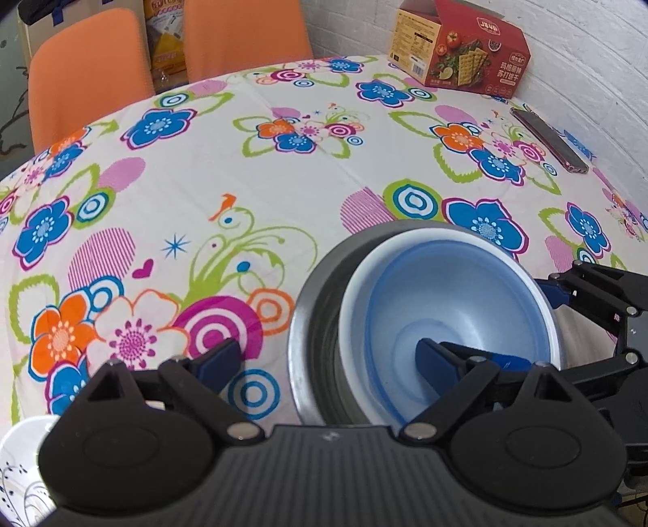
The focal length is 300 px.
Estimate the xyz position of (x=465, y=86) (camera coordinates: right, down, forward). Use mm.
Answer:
(215, -301, 395)

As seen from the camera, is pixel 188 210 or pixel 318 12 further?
pixel 318 12

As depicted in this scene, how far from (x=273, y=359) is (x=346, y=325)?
57 mm

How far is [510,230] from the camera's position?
229 mm

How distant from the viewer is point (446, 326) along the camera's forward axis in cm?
15.9

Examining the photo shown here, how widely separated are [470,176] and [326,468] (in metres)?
0.283

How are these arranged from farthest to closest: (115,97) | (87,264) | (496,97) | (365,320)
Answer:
1. (115,97)
2. (496,97)
3. (87,264)
4. (365,320)

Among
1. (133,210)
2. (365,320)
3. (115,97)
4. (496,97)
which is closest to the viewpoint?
(365,320)

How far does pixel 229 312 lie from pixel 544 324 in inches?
6.75

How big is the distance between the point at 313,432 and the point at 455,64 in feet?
1.625

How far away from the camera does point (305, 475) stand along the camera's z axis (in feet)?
0.154

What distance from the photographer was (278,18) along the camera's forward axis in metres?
0.621

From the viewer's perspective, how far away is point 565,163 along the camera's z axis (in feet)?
1.052

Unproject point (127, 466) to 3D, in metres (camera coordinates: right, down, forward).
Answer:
(-0.041, 0.039, 0.039)

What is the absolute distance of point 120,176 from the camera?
21.3cm

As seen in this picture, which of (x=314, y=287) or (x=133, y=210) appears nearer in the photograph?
(x=314, y=287)

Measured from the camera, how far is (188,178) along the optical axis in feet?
0.714

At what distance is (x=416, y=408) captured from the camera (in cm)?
13.2

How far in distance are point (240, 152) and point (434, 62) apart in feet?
1.055

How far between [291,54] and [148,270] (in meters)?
0.824

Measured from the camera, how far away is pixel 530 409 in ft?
0.192

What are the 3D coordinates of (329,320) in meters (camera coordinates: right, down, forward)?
(-0.002, 0.021, 0.120)

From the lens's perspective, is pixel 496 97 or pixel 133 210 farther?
pixel 496 97
